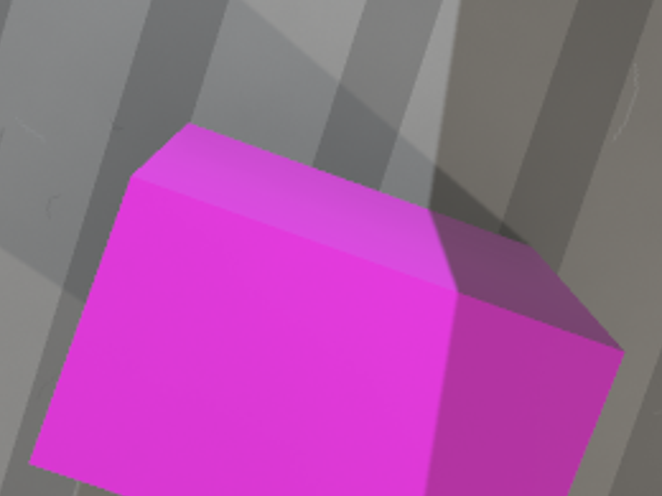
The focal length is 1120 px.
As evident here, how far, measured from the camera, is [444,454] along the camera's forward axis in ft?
0.633

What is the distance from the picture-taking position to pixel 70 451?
0.192 metres

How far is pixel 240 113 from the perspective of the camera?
26.1cm

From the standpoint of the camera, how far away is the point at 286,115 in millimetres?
261

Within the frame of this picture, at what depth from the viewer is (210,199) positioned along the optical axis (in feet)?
0.612

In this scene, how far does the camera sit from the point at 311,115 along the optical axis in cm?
26.1
